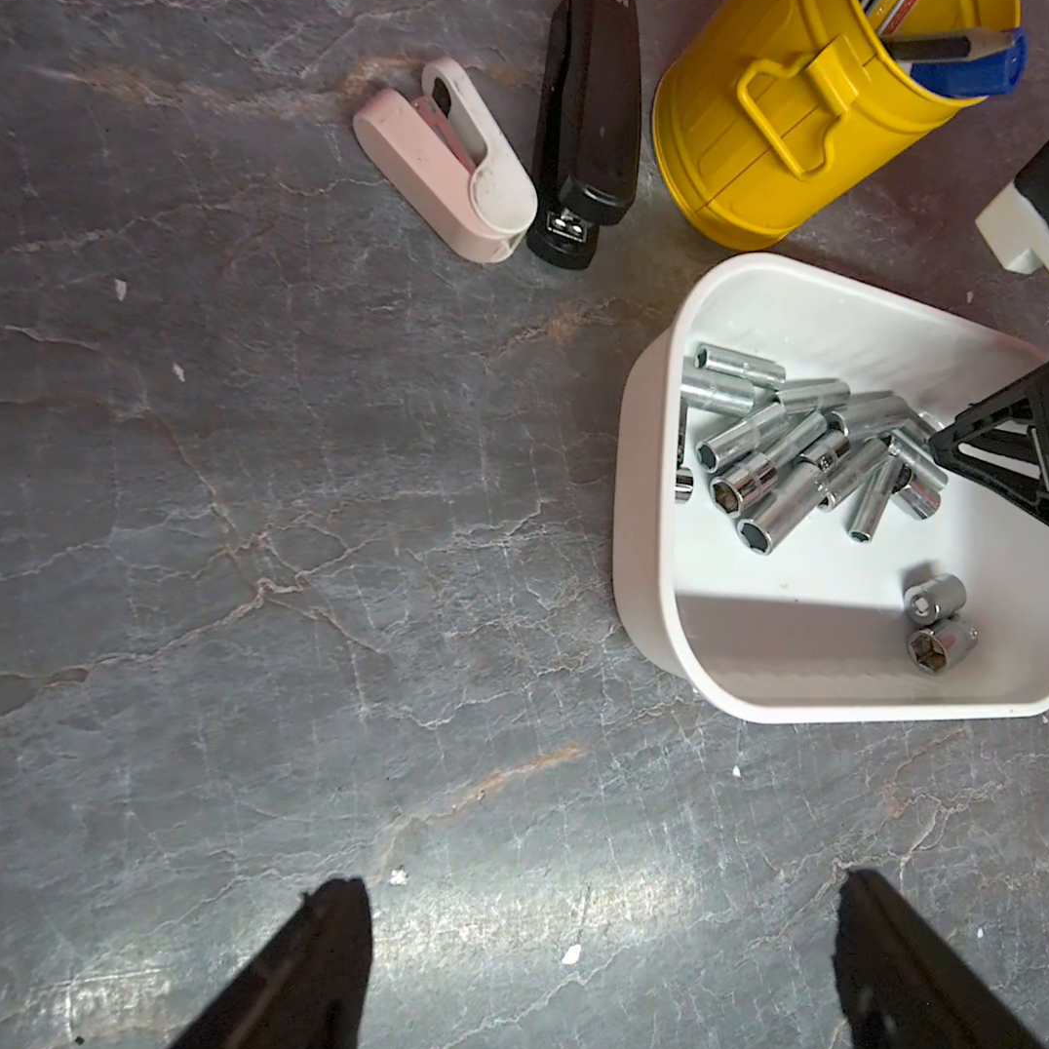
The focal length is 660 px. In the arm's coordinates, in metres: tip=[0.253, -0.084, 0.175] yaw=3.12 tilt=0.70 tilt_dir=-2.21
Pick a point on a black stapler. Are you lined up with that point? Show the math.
Black stapler: pixel (584, 171)
Spot straight below the gripper: (407, 717)
Offset right in the picture ≈ 0.052 m
Offset up in the picture ≈ 0.188 m
Picture right, in the arm's axes = (cos(yaw), sin(yaw)) = (cos(3.12), sin(3.12)) = (-1.000, 0.022)
Picture up, in the arm's axes = (-sin(yaw), cos(yaw)) = (-0.022, -1.000)
Move = offset right × picture right + offset up × picture up = 0.052 × (-1.000, 0.022) + 0.188 × (-0.022, -1.000) = (-0.056, -0.187) m
New position = tip + move = (0.253, -0.084) + (-0.056, -0.187) = (0.197, -0.271) m
Length of the move = √((-0.056)² + (-0.187)²) = 0.195 m
Lined up (within 0.02 m)? 0.195 ≥ 0.02, so no
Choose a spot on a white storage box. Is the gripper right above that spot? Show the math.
White storage box: pixel (779, 630)
Spot straight below the gripper: (407, 717)
Offset right in the picture ≈ 0.172 m
Offset up in the picture ≈ 0.026 m
Picture right, in the arm's axes = (cos(yaw), sin(yaw)) = (cos(3.12), sin(3.12)) = (-1.000, 0.022)
Picture up, in the arm's axes = (-sin(yaw), cos(yaw)) = (-0.022, -1.000)
Move = offset right × picture right + offset up × picture up = 0.172 × (-1.000, 0.022) + 0.026 × (-0.022, -1.000) = (-0.173, -0.022) m
New position = tip + move = (0.253, -0.084) + (-0.173, -0.022) = (0.080, -0.106) m
Length of the move = √((-0.173)² + (-0.022)²) = 0.174 m
Lined up (within 0.02 m)? 0.174 ≥ 0.02, so no
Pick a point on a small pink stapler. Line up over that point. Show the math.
Small pink stapler: pixel (435, 142)
Spot straight below the gripper: (407, 717)
Offset right in the picture ≈ 0.002 m
Offset up in the picture ≈ 0.196 m
Picture right, in the arm's axes = (cos(yaw), sin(yaw)) = (cos(3.12), sin(3.12)) = (-1.000, 0.022)
Picture up, in the arm's axes = (-sin(yaw), cos(yaw)) = (-0.022, -1.000)
Move = offset right × picture right + offset up × picture up = 0.002 × (-1.000, 0.022) + 0.196 × (-0.022, -1.000) = (-0.006, -0.196) m
New position = tip + move = (0.253, -0.084) + (-0.006, -0.196) = (0.247, -0.280) m
Length of the move = √((-0.006)² + (-0.196)²) = 0.196 m
Lined up to begin with (within 0.02 m)? 0.196 ≥ 0.02, so no
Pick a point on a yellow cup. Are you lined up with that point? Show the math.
Yellow cup: pixel (786, 106)
Spot straight below the gripper: (407, 717)
Offset right in the picture ≈ 0.121 m
Offset up in the picture ≈ 0.212 m
Picture right, in the arm's axes = (cos(yaw), sin(yaw)) = (cos(3.12), sin(3.12)) = (-1.000, 0.022)
Picture up, in the arm's axes = (-sin(yaw), cos(yaw)) = (-0.022, -1.000)
Move = offset right × picture right + offset up × picture up = 0.121 × (-1.000, 0.022) + 0.212 × (-0.022, -1.000) = (-0.126, -0.209) m
New position = tip + move = (0.253, -0.084) + (-0.126, -0.209) = (0.127, -0.293) m
Length of the move = √((-0.126)² + (-0.209)²) = 0.244 m
Lined up (within 0.02 m)? 0.244 ≥ 0.02, so no
